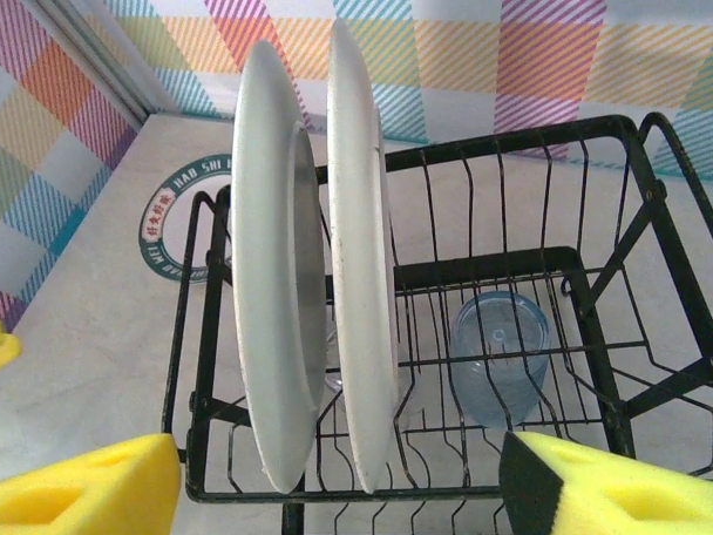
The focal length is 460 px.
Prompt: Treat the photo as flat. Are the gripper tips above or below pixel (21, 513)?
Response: In the photo, the gripper tips are above pixel (21, 513).

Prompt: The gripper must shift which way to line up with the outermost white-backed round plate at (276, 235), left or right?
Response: It's left for the outermost white-backed round plate at (276, 235).

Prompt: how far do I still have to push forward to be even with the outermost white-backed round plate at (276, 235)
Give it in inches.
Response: About 2.8 inches along the axis.

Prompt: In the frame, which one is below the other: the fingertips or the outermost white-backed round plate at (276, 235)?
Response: In the frame, the fingertips are below the outermost white-backed round plate at (276, 235).

